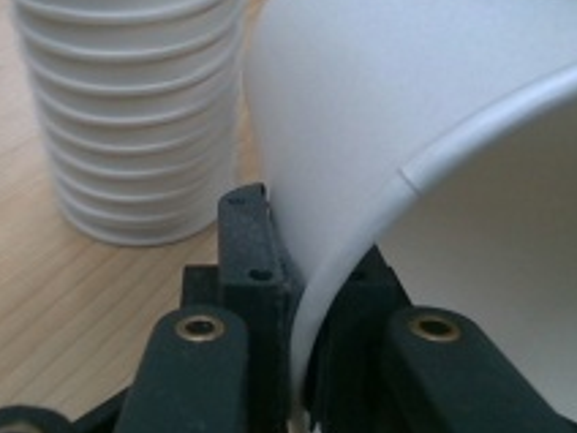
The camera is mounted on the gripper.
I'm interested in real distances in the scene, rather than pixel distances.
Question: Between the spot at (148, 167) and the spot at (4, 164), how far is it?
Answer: 10.7cm

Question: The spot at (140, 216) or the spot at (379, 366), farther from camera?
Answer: The spot at (140, 216)

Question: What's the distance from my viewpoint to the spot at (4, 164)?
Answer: 28.8cm

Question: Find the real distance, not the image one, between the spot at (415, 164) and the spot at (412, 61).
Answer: 2.1cm

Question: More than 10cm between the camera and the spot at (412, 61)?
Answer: No

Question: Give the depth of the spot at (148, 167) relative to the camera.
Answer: 23.1cm

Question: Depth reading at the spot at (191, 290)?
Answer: 8.9cm

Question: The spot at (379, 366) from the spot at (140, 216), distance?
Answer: 18.7cm

